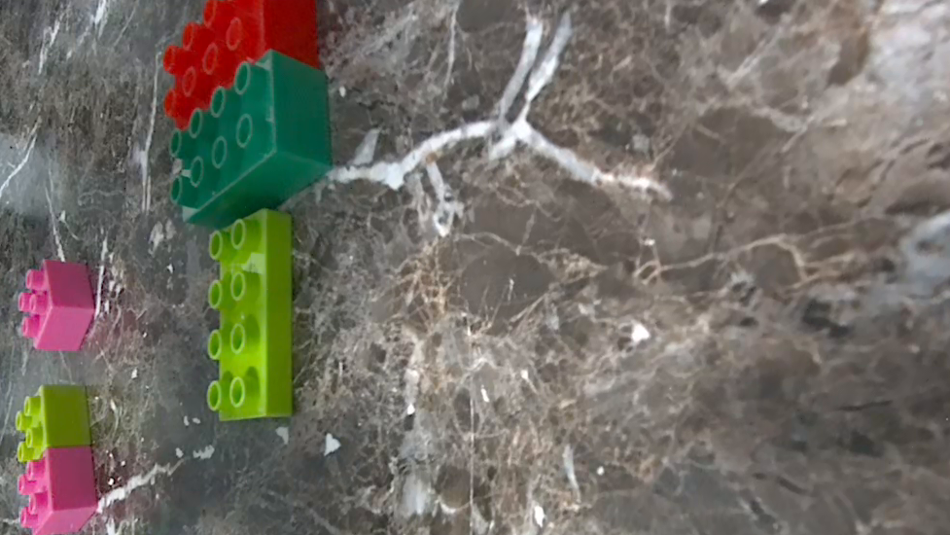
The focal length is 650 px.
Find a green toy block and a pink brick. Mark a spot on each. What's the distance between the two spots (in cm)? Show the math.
Green toy block: at (250, 151), depth ≈ 20.1 cm
Pink brick: at (55, 301), depth ≈ 32.8 cm
Difference in the image plane ≈ 16.0 cm
Depth difference = 32.8 - 20.1 = 12.7 cm
Straight-line distance = sqrt(difference in the image plane^2 + depth difference^2) = sqrt(16.0^2 + 12.7^2) = 20.4 cm
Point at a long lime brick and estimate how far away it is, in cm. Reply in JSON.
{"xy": [250, 345], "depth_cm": 21.2}
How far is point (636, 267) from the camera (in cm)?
13.4
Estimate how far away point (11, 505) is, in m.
0.422
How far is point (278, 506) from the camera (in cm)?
21.6
